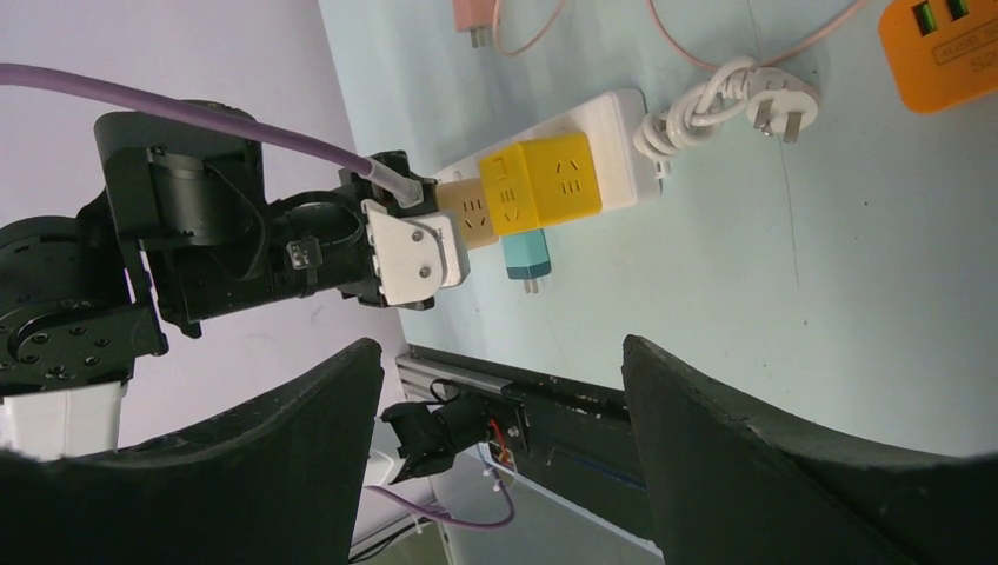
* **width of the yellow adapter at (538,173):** 8.0 cm
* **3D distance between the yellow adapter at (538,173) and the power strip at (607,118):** 6.1 cm
